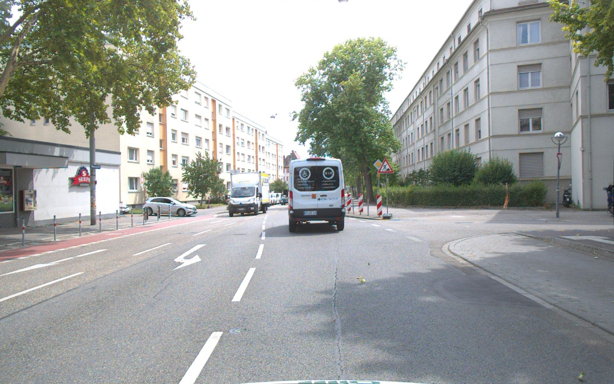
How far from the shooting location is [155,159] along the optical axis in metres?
55.0

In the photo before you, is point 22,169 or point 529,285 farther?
point 22,169

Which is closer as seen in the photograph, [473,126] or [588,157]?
[588,157]

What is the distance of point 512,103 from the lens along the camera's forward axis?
1452 inches

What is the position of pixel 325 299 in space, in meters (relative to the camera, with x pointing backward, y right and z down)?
(-7.24, 0.18, 1.48)

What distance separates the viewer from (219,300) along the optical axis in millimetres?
7184

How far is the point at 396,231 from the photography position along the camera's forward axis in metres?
17.5

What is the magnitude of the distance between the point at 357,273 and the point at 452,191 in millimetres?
24981

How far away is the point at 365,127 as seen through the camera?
50752mm

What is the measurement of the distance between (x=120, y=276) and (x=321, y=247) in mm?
5461

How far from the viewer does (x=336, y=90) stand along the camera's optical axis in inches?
2232

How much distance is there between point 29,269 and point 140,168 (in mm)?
42004

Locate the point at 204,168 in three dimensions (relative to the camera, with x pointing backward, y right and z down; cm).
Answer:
(-5954, -1240, -229)

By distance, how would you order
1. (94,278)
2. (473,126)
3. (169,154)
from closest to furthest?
(94,278), (473,126), (169,154)

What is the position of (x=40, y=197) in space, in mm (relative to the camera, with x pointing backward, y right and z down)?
(-28261, -14854, 442)

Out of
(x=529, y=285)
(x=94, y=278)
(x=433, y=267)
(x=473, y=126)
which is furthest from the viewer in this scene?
(x=473, y=126)

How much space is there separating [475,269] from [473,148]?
3568 cm

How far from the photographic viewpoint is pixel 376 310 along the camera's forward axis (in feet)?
21.7

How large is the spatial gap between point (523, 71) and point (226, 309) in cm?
3591

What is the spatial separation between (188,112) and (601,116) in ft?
161

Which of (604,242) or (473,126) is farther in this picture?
(473,126)

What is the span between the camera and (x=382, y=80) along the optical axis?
55.9 meters

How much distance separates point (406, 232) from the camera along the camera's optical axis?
17.2m
